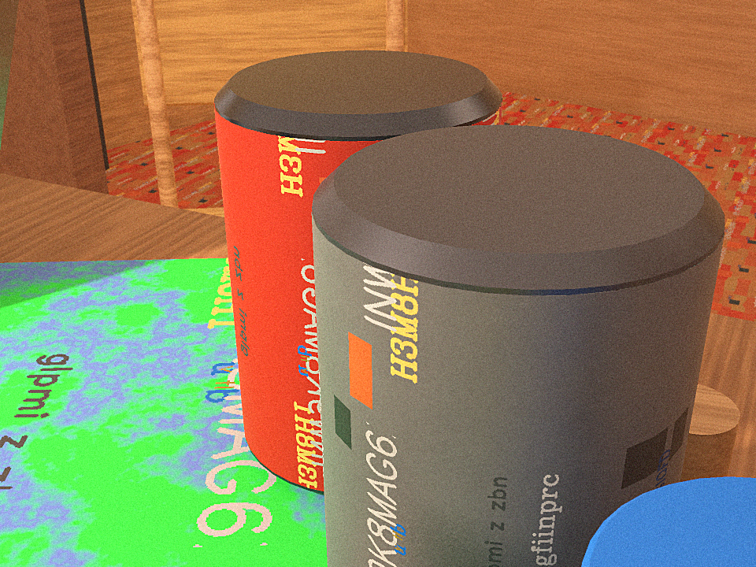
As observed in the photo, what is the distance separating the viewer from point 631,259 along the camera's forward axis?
136mm

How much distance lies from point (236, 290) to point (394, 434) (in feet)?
0.322

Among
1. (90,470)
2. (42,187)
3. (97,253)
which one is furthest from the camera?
(42,187)

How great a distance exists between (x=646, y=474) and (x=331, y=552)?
7.0cm

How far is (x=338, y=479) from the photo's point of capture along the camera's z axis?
0.569 feet

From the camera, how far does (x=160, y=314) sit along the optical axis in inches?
13.70

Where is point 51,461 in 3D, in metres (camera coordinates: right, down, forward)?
(-0.097, 0.053, 0.267)

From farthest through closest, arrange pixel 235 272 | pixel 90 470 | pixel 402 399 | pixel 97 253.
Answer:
pixel 97 253 → pixel 90 470 → pixel 235 272 → pixel 402 399

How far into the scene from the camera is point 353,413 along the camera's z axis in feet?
0.524

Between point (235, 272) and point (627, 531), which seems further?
point (235, 272)

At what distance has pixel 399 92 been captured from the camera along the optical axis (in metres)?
0.218

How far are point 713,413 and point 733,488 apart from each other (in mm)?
123

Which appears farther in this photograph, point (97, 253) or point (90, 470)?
point (97, 253)

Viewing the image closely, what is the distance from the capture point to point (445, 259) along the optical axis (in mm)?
136

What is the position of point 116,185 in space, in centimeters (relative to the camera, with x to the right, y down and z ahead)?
(-85.9, -32.2, 294.5)

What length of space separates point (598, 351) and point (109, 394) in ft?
0.669

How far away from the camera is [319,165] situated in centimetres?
20.3

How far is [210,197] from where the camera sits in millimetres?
2842

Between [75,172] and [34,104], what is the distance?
17.4 centimetres

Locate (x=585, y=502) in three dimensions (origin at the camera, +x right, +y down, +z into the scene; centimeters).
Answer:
(3.5, 3.7, 15.2)

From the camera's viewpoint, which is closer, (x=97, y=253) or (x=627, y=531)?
(x=627, y=531)

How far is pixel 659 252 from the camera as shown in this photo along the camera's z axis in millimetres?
138

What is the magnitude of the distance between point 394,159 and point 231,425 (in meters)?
0.138
